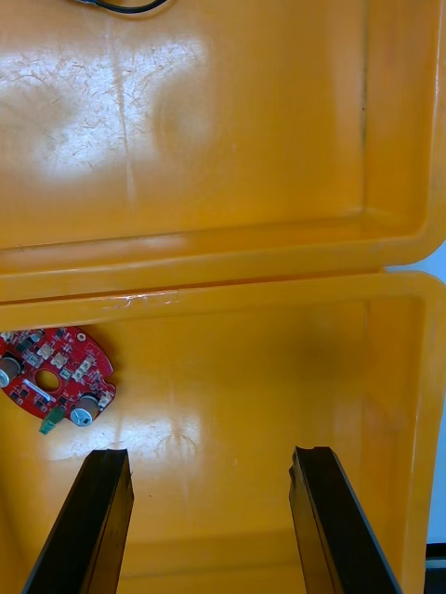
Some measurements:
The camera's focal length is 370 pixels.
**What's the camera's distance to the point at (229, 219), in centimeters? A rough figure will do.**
Its depth is about 24 cm.

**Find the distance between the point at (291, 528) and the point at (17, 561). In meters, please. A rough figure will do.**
About 0.24 m, straight-line.

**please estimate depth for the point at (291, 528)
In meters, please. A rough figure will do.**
Close to 0.32 m.

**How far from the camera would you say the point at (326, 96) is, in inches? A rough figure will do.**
It's roughly 9 in from the lens.

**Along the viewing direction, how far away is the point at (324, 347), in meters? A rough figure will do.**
Depth: 0.27 m.

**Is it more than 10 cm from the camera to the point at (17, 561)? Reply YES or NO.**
YES

